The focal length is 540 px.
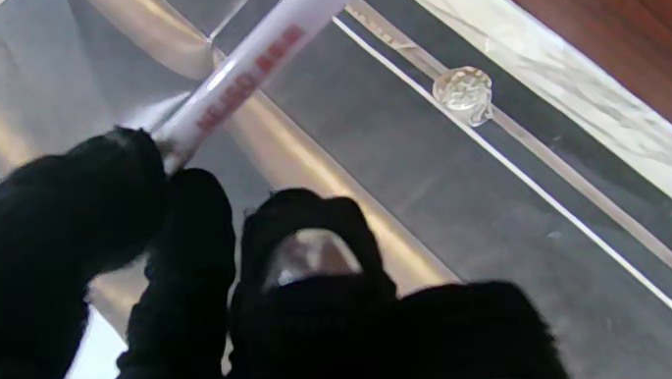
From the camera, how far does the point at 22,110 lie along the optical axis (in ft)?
1.525

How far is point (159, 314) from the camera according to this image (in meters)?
0.112

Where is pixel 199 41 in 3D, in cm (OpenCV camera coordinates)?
(-12.3, -13.2, 47.9)

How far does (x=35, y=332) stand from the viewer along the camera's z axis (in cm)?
6.3

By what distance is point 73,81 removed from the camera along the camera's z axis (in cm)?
47.0

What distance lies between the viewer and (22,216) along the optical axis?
2.66 inches

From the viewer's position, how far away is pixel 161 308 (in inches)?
4.44

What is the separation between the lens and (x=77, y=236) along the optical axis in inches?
2.86

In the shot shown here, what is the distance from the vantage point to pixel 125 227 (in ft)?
0.266

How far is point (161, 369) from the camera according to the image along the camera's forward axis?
0.108 metres
